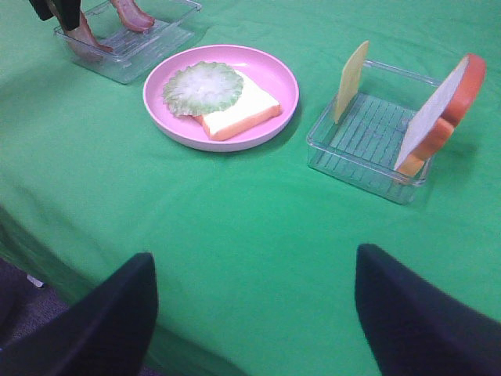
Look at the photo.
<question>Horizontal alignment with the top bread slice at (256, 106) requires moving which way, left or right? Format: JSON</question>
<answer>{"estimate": "right"}</answer>
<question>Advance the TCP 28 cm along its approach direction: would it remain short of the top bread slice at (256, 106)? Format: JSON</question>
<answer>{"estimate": true}</answer>
